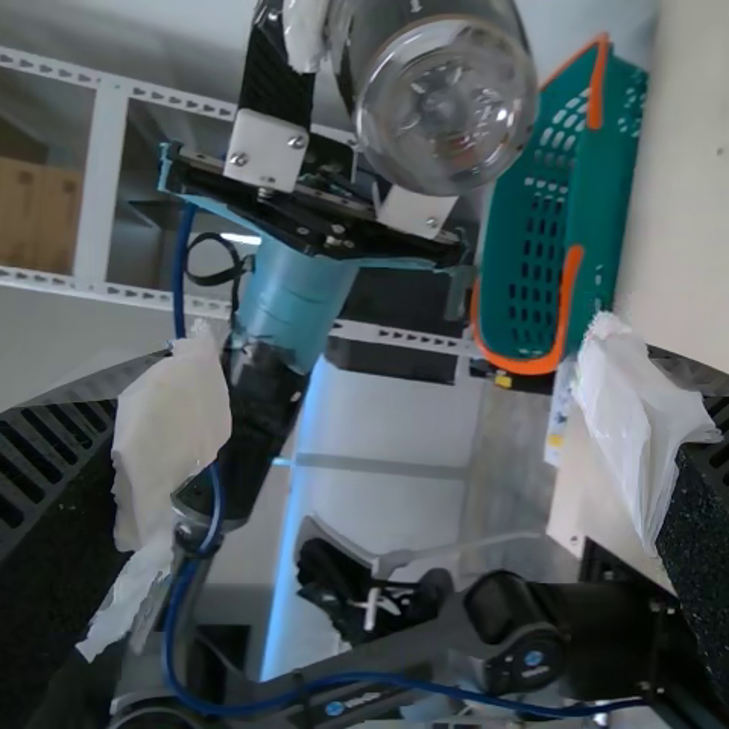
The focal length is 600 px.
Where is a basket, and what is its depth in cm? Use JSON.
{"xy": [535, 228], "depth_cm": 87.0}
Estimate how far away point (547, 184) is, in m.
0.872
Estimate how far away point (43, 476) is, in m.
0.078
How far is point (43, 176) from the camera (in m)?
1.069
